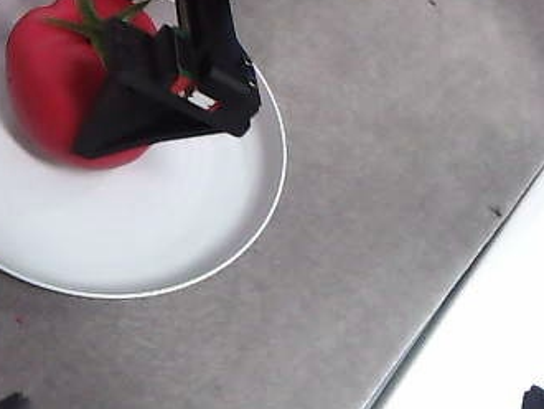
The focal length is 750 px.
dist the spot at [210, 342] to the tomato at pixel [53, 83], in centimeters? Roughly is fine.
14 centimeters
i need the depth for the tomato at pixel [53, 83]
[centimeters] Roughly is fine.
33 centimeters
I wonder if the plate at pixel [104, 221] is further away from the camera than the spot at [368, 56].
no
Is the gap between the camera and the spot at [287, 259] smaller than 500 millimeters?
yes
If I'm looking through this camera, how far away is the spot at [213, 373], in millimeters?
354 millimeters
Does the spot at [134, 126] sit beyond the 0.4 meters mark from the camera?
no
